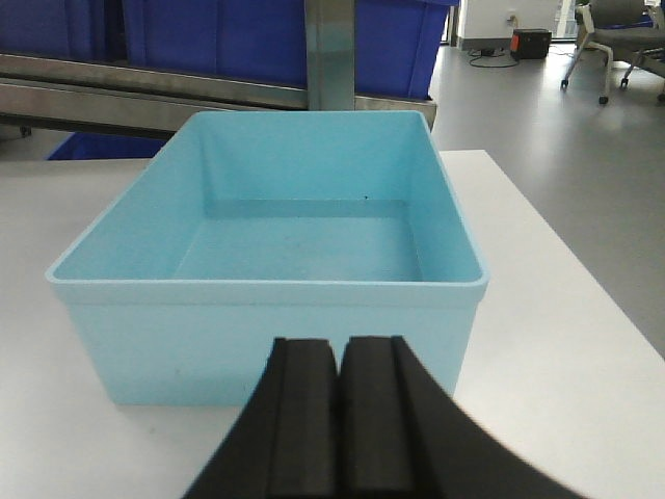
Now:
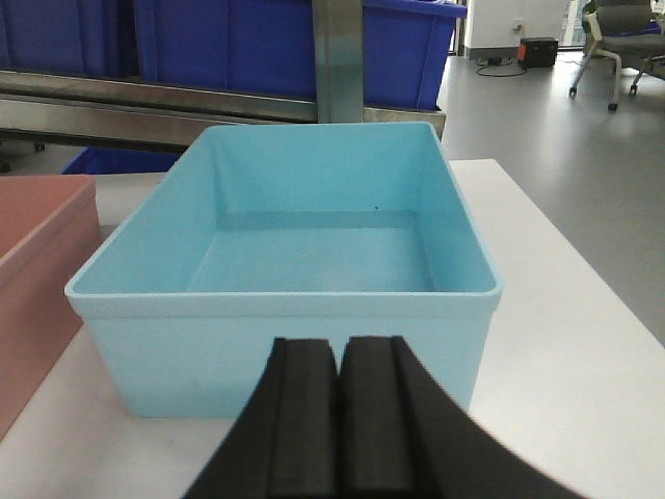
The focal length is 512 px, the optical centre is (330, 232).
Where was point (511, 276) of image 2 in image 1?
[499, 266]
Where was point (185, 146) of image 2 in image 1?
[172, 131]
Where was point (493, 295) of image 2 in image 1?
[479, 285]
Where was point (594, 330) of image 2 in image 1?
[580, 321]
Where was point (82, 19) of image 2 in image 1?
[68, 0]
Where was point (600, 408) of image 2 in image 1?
[583, 398]
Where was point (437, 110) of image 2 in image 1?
[429, 100]
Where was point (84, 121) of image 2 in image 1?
[70, 104]
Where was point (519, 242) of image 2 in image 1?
[507, 233]
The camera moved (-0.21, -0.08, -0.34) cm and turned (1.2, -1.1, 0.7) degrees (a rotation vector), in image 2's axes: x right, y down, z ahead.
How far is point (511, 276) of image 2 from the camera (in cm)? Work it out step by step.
In image 1: (499, 266)
Lens distortion: small
With the camera's turn undone = (499, 266) rotated by (-1.2, 1.1, -0.7) degrees = (511, 275)
Disparity in y = 275 - 276 = -1 px, too small to triangulate
Depth: about 46.9 cm
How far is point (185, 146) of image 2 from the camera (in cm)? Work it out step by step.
In image 1: (172, 131)
Lens distortion: small
With the camera's turn undone = (172, 131) rotated by (-1.2, 1.1, -0.7) degrees = (182, 144)
Disparity in x = 182 - 185 = -3 px, too small to triangulate
Depth: about 73.2 cm
